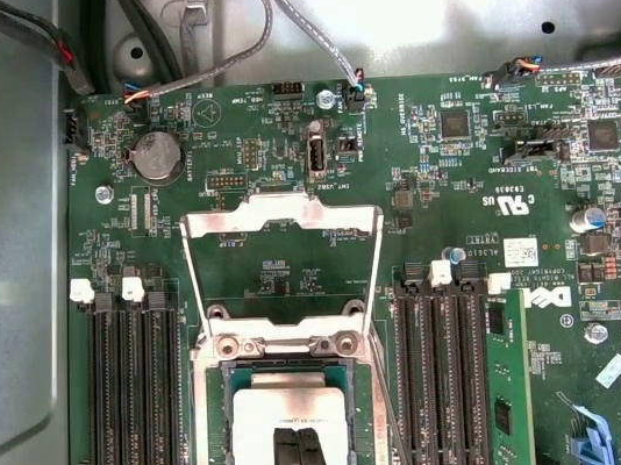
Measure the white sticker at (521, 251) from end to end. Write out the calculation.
Actual span ≈ 1.3 cm
Edges: (503, 253), (537, 251)
Span in pixels = sqrt((537 - 503)^2 + (253 - 251)^2) = 34 px
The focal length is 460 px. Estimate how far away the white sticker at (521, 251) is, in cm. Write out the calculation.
Distance = focal length * actual span / span in pixels = 460 * 1.3 / 34 = 17.6 cm
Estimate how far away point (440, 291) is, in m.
0.17
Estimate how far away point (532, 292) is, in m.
0.18
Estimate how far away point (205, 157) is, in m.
0.19
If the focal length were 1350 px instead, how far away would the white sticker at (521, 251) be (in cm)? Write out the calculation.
Distance = focal length * actual span / span in pixels = 1350 * 1.3 / 34 = 51.6 cm
